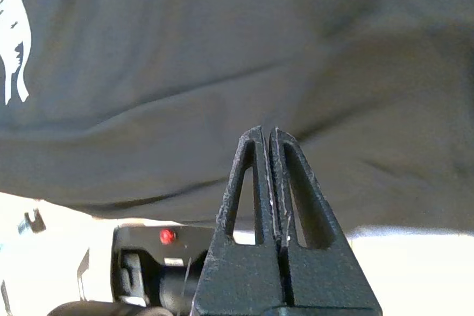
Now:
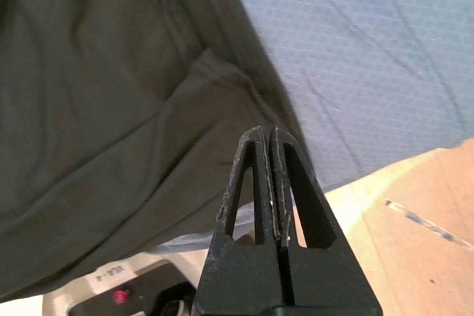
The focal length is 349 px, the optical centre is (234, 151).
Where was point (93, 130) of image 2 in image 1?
[204, 51]
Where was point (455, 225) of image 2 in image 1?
out of view
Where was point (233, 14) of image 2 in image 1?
out of view
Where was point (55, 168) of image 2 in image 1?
[141, 85]
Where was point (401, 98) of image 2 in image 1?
out of view
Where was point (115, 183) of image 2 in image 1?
[208, 132]
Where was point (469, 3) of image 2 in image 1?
out of view
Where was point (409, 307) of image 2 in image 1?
out of view
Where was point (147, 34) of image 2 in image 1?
out of view
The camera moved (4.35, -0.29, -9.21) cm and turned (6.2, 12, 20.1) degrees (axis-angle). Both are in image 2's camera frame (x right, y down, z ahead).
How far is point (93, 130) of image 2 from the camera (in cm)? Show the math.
Match in image 1: (204, 51)
Lens distortion: small
With the camera's turn undone = (204, 51) rotated by (-6.2, -12, -20.1) degrees = (103, 116)
Disparity in y = 116 - 130 = -14 px
Pixels from centre = 116 - 151 = -35 px
Depth = (focal length * move down - pixels from centre * move ahead) / disparity = (349 * (-0.29) - (-35) * (-9.21)) / (-14) = (-101.21 - 322.35) / (-14) = -423.56 / (-14) = 30.3 cm
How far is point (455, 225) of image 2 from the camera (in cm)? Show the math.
Match in image 1: out of view, so can't triangulate
Depth ≈ 78.3 cm
